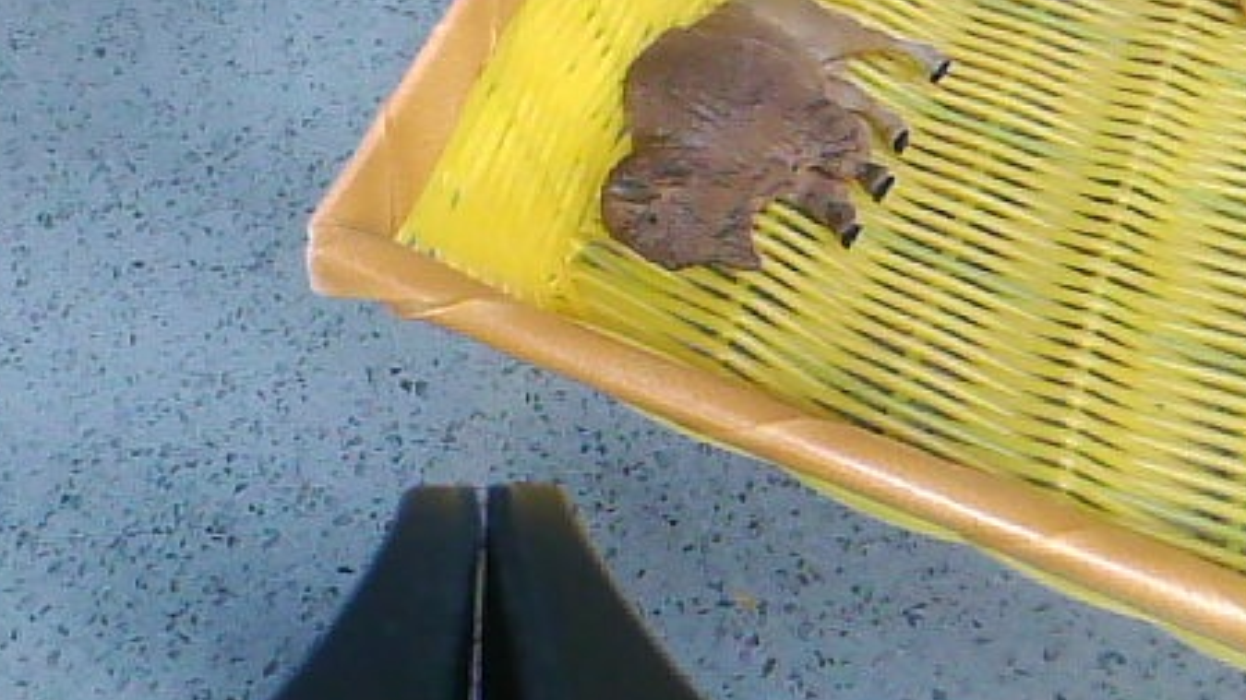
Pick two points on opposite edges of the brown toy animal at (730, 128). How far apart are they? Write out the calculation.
True size ≈ 5.9 cm
Edge pixels: (626, 87), (883, 190)
Size in pixels = √((883 − 626)² + (190 − 87)²) = 277 px
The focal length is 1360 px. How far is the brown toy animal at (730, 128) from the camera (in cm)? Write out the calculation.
Depth = focal length × true size ÷ size in pixels = 1360 × 5.9 ÷ 277 = 29.0 cm
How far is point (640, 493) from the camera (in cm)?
28.5
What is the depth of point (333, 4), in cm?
35.7
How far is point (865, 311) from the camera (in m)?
0.294
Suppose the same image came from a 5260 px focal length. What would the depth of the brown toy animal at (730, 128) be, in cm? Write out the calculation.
Depth = focal length × true size ÷ size in pixels = 5260 × 5.9 ÷ 277 = 112.0 cm
